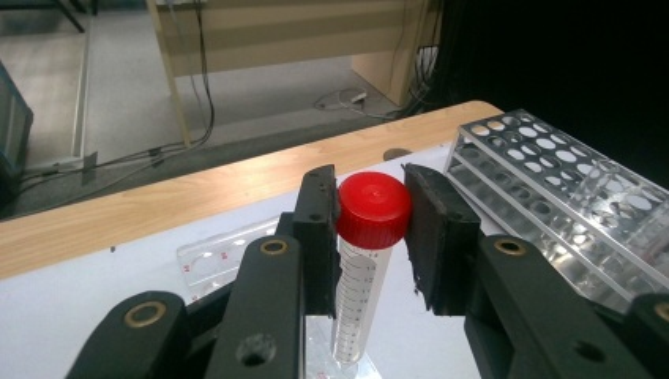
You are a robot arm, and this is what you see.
- Say the depth of the red cap.
(1) 3 cm
(2) 10 cm
(3) 5 cm
(4) 7 cm
- 2
- What gripper opening do I need for the red cap in centimeters? Roughly is fine.
- 2 cm
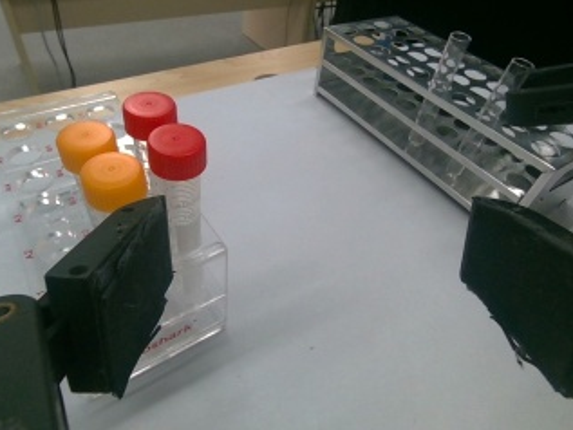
- Say the depth of the orange cap at (112, 176).
(1) 9 cm
(2) 13 cm
(3) 31 cm
(4) 20 cm
- 2
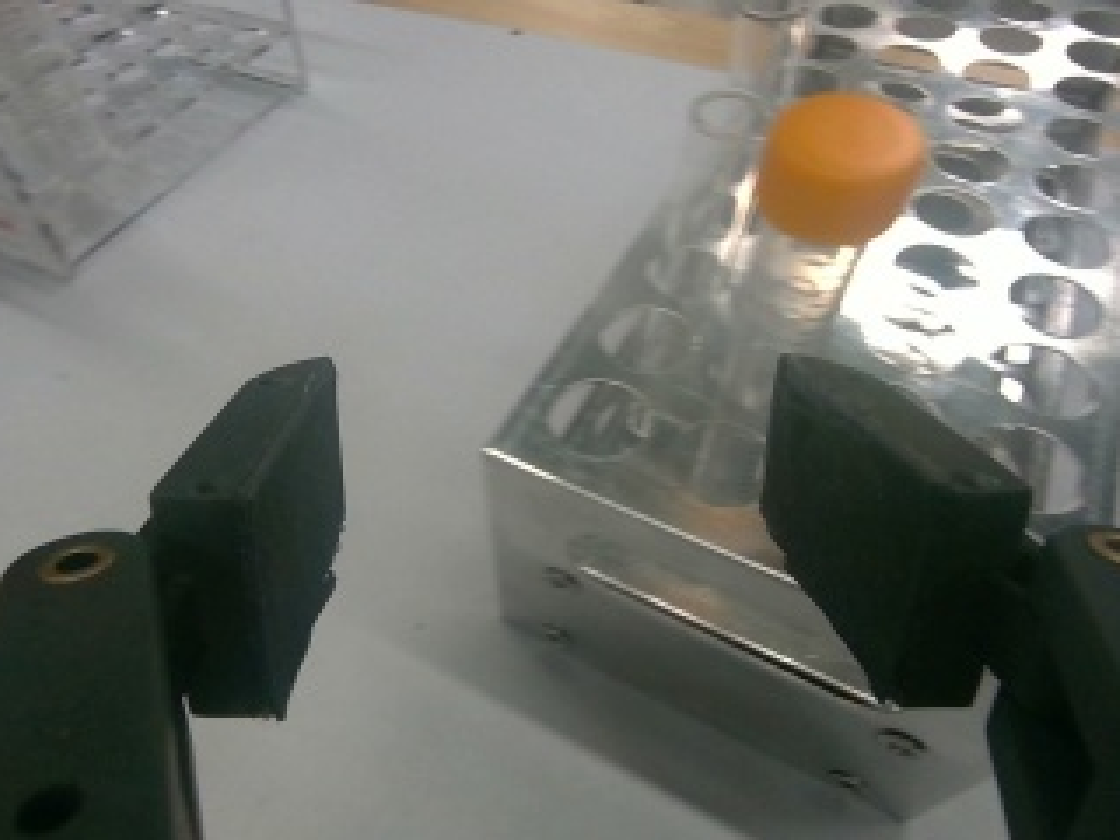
- Say the depth of the metal perforated rack at (988, 309).
(1) 16 cm
(2) 59 cm
(3) 30 cm
- 1
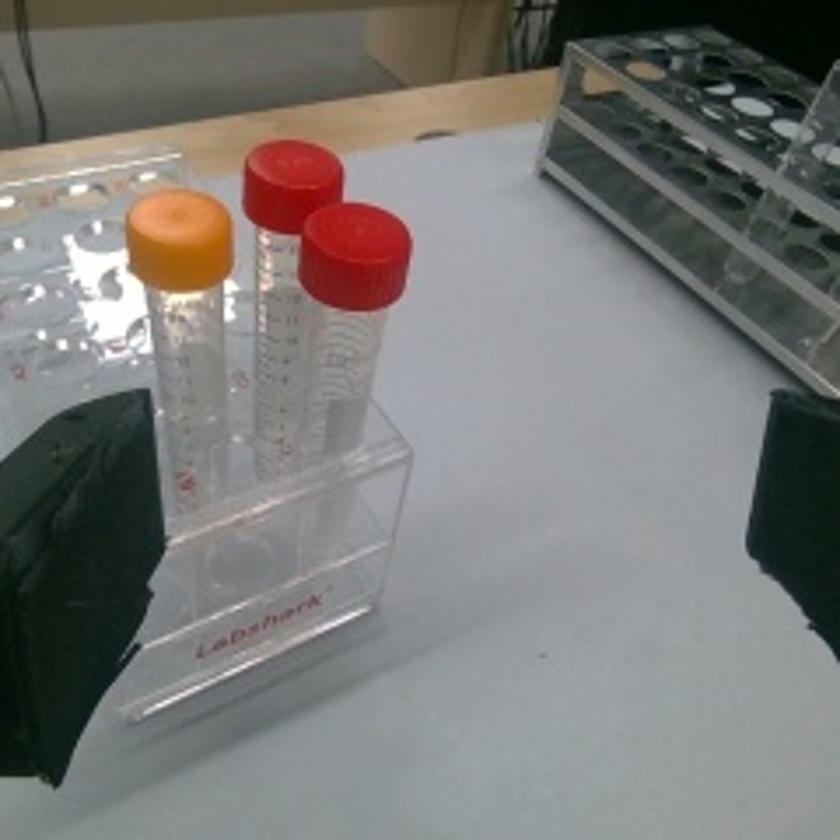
- Say the depth of the metal rack at (673, 124).
(1) 75 cm
(2) 16 cm
(3) 34 cm
- 3
